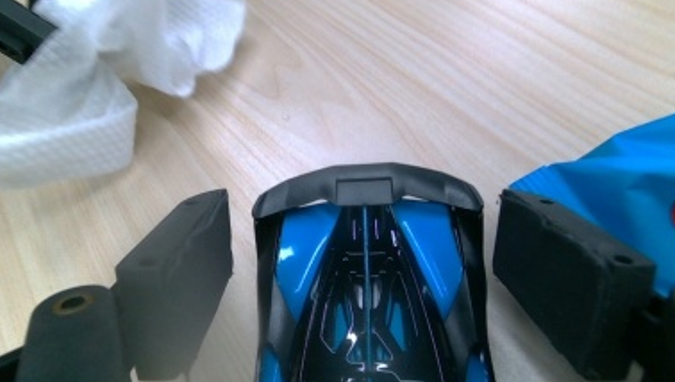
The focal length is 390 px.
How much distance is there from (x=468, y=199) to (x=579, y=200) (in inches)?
1.06

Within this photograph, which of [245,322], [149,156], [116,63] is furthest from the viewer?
[149,156]

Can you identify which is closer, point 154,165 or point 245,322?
point 245,322

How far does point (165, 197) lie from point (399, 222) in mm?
106

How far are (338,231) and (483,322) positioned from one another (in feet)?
0.146

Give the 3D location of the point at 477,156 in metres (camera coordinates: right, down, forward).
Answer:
(0.057, -0.014, 0.159)

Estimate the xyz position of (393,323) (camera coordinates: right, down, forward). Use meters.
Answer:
(0.014, 0.034, 0.099)

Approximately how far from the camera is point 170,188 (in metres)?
0.167

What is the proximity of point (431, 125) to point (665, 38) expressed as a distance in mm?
117

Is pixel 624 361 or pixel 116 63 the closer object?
pixel 624 361

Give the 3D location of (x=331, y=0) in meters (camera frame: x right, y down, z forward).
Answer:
(-0.004, -0.110, 0.223)

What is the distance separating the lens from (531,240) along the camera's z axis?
82 mm

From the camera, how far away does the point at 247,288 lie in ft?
0.461

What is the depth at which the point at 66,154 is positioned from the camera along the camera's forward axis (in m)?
0.145

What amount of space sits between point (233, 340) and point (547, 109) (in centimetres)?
15.6

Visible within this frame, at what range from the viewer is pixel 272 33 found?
214 millimetres

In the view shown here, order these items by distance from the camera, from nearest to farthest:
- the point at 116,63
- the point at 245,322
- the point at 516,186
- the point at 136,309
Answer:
the point at 136,309 → the point at 516,186 → the point at 245,322 → the point at 116,63

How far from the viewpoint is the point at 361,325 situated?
0.326ft

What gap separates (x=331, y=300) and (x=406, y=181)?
0.138 feet

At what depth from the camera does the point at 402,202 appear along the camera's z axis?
117 millimetres

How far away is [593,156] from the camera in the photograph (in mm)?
112

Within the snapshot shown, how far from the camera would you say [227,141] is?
177 mm

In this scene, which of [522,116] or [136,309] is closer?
[136,309]
